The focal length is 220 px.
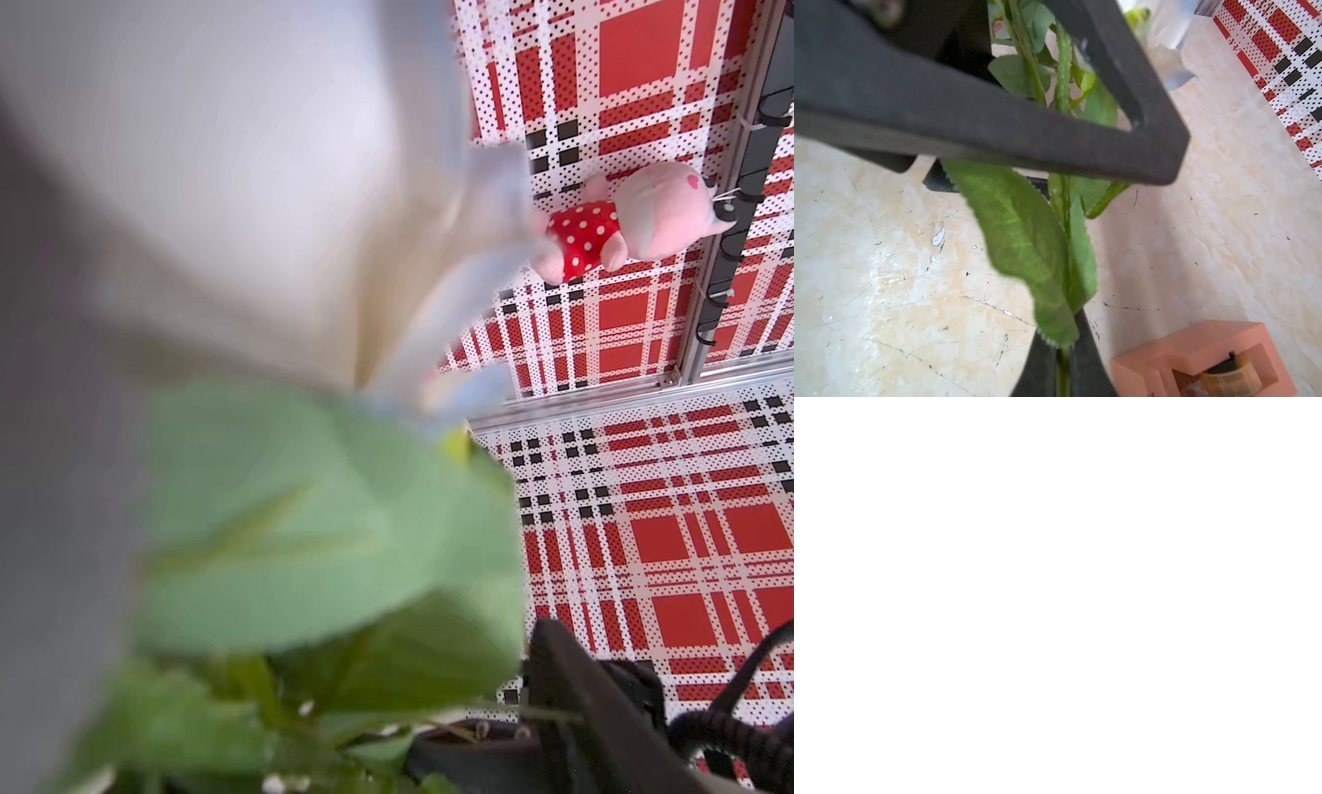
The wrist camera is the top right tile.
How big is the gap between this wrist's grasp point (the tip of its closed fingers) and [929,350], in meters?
0.142

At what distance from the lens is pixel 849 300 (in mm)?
177

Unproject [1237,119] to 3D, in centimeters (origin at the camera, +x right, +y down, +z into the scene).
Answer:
(30.6, -12.4, 37.2)

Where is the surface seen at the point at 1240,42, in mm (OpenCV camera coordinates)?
(405, -323, 481)

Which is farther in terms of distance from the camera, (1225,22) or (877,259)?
(1225,22)

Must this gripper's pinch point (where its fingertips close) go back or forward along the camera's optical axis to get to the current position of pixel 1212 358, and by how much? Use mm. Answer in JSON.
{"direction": "forward", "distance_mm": 62}

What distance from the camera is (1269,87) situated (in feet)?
1.446

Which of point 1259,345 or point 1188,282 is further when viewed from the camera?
point 1188,282

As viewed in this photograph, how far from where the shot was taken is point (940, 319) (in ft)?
0.603

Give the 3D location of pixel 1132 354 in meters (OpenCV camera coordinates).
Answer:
(0.064, 0.124, 0.190)

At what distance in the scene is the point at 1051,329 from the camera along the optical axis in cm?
6.9

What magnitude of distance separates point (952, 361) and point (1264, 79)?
67.1 centimetres

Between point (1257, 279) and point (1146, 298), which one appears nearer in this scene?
point (1146, 298)

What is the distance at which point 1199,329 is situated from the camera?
20.5 cm

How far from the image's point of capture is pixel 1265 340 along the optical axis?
171 mm

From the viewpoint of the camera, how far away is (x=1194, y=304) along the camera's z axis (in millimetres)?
231

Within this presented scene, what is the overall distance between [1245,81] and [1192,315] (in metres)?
0.444

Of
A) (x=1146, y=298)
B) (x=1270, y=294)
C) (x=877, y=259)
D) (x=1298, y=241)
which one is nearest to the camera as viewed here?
(x=877, y=259)

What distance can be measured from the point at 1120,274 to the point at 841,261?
0.248 meters

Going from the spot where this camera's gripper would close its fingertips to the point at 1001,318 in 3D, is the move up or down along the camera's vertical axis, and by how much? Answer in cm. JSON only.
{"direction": "down", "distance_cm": 4.7}

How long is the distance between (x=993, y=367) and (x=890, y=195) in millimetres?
173

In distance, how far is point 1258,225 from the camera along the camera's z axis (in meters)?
0.291

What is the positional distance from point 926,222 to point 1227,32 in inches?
27.87

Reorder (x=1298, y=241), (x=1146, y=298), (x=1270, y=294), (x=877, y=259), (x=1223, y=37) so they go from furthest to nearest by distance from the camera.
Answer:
(x=1223, y=37), (x=1298, y=241), (x=1270, y=294), (x=1146, y=298), (x=877, y=259)

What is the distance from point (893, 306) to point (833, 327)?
0.128 ft

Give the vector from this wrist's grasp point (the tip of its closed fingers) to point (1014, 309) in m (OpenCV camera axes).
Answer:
(-0.040, 0.042, 0.100)

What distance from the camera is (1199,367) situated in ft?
0.504
